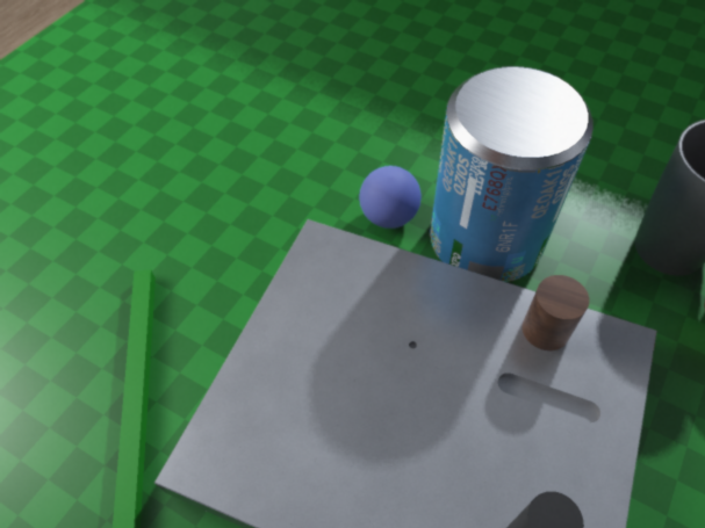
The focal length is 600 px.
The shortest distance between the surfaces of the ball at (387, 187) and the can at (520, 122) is 0.9 cm.
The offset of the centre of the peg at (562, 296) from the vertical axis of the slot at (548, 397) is 4.0 cm.
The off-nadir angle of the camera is 35°.
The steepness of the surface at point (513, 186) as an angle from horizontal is 90°.
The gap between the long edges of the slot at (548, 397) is 1.2 cm.
